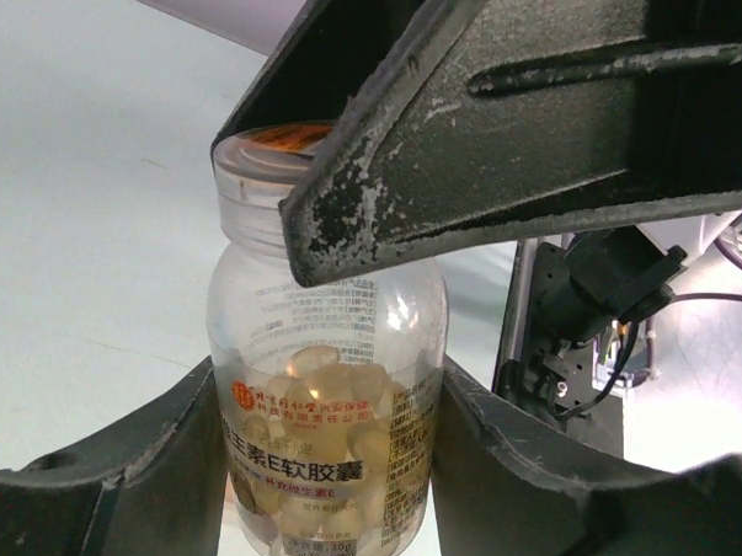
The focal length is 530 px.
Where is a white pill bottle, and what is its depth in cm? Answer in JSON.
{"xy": [327, 351], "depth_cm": 10.0}
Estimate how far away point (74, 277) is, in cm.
44.6
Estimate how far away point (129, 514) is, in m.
0.066
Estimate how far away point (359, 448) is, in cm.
10.6
